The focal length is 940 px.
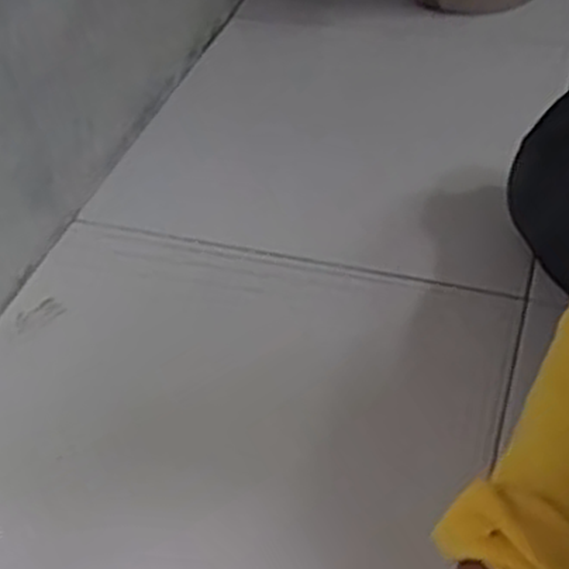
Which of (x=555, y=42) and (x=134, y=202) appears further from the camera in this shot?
(x=555, y=42)

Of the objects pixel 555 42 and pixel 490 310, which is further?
pixel 555 42

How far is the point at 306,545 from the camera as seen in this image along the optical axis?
1.934 ft

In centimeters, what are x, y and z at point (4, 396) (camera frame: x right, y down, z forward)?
(-20.5, 8.2, 68.3)

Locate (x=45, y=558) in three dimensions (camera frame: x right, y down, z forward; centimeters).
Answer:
(-15.0, 17.1, 59.0)

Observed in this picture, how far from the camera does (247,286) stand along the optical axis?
0.770 metres

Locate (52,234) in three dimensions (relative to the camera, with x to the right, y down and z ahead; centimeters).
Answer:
(-19.9, -4.3, 79.7)

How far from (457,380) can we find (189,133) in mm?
433

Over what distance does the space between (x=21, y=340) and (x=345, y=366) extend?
25.1 cm

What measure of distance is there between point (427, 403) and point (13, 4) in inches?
16.59

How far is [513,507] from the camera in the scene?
0.365 metres

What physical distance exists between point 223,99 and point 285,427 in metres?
0.484

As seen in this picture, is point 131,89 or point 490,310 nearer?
point 490,310

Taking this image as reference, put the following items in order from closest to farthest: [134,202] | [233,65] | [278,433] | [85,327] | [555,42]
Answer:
[278,433], [85,327], [134,202], [233,65], [555,42]

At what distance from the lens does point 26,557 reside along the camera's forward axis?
591 mm

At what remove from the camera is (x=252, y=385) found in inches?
27.37

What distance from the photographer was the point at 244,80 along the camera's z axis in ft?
3.485

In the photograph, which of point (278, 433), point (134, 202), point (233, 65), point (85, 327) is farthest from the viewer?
point (233, 65)

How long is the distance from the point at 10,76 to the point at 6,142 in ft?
0.167

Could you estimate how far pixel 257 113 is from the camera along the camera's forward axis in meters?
1.062

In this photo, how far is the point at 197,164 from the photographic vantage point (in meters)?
0.967

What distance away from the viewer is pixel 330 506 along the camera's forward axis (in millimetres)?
612

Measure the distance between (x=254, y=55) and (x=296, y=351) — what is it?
48.7 centimetres
